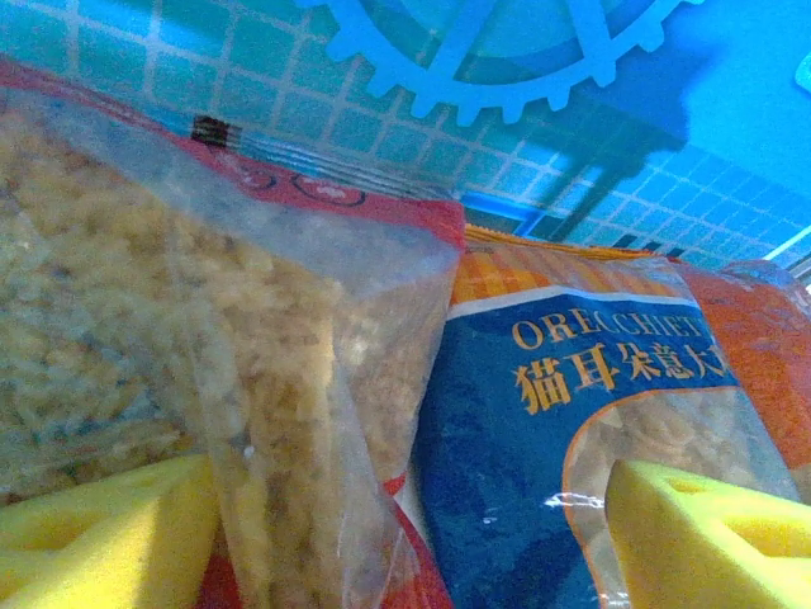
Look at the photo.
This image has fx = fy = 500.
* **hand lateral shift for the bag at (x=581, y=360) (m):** right: 0.059
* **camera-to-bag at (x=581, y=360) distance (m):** 0.173
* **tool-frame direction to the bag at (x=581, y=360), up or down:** down
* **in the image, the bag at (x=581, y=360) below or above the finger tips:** above
